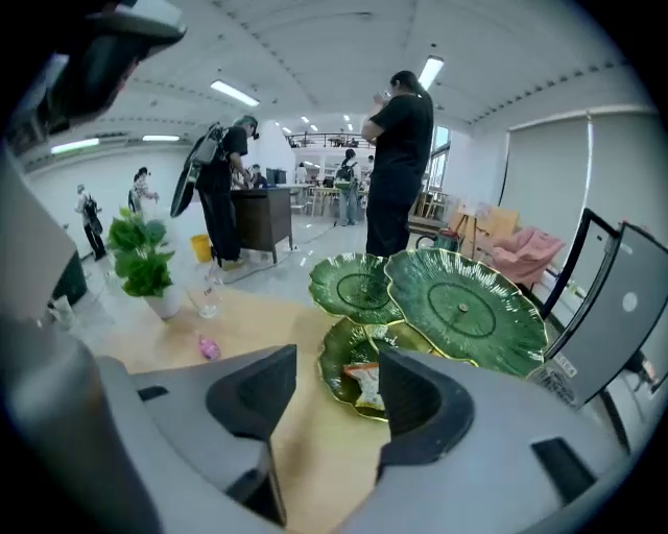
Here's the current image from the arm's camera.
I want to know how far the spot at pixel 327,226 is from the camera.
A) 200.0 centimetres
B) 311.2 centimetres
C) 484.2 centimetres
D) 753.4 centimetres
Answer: B
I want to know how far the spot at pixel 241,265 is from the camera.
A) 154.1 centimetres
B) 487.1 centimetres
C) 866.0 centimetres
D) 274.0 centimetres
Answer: A
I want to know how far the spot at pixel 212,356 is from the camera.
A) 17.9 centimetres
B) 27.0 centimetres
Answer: B
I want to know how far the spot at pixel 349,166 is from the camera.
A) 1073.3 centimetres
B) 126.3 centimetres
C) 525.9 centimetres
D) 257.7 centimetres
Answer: D
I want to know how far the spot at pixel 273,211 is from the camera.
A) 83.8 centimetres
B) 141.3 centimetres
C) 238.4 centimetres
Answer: B
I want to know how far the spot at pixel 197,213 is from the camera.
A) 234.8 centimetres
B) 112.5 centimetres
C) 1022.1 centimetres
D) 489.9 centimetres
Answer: A
